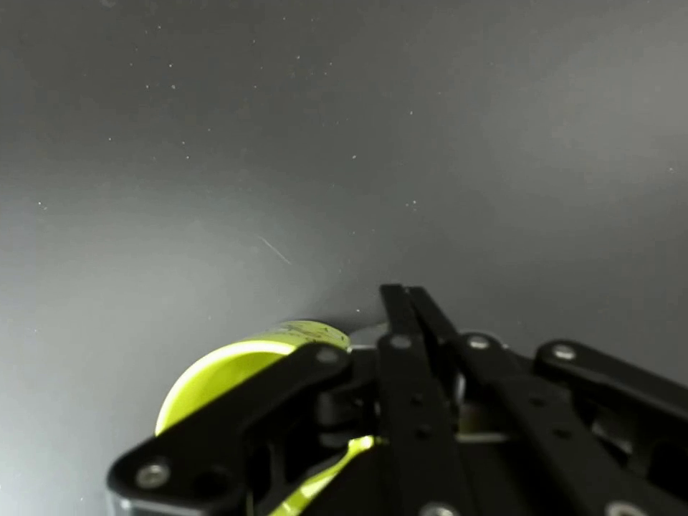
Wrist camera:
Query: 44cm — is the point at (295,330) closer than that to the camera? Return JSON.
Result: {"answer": true}
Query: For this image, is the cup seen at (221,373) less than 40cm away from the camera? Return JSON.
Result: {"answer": true}
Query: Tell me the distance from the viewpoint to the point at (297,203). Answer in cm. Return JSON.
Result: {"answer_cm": 29.7}
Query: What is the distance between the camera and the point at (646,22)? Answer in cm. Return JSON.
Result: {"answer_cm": 28.3}
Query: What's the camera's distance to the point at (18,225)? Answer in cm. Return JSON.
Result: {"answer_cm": 31.2}
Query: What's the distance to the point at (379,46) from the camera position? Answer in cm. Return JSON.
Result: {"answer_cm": 29.5}
